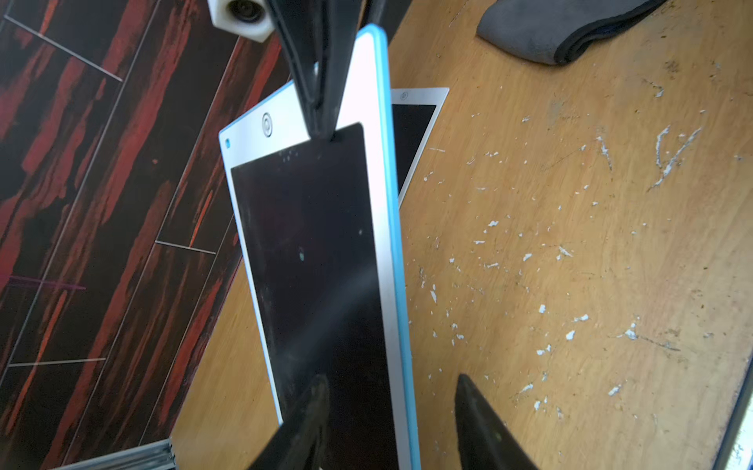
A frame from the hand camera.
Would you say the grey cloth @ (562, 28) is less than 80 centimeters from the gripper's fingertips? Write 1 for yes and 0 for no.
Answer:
1
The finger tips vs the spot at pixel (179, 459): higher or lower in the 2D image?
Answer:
higher
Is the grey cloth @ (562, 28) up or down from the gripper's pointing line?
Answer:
up
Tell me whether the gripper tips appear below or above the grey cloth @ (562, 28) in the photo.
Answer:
below
